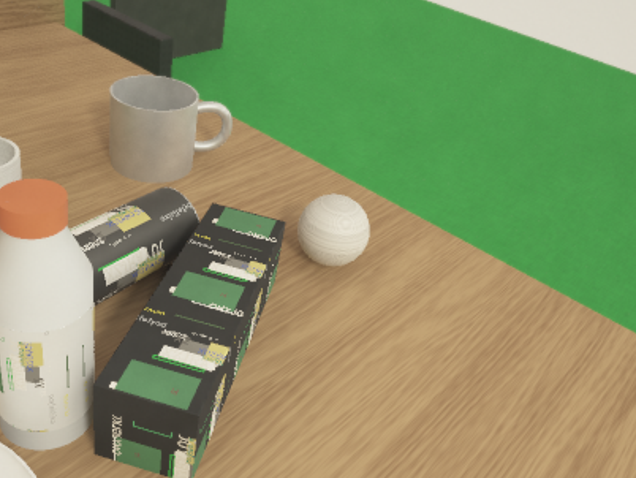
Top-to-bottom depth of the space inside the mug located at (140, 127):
2.7 in
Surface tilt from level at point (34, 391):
90°
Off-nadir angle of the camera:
56°
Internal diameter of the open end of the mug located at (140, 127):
2.9 in
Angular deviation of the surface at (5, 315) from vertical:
0°
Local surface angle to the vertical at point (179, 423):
0°
